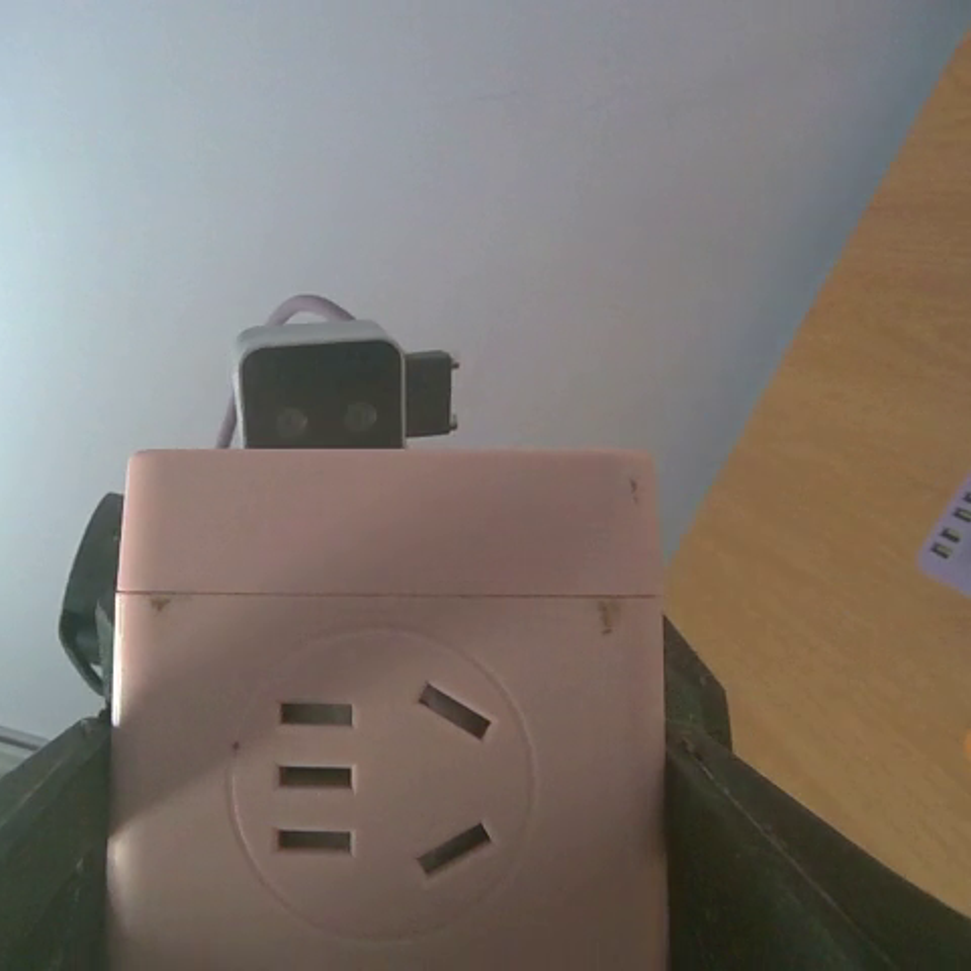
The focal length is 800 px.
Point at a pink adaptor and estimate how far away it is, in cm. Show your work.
Position in the image: (391, 656)
Opposite edges: (114, 710), (662, 710)
Size in the image = 662 - 114 = 548 px
Actual size ≈ 5.9 cm
Distance = focal length × actual size / size in the image = 800 × 5.9 / 548 = 8.6 cm
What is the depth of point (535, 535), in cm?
8.7
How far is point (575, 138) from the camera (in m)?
0.64
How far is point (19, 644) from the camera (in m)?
0.75
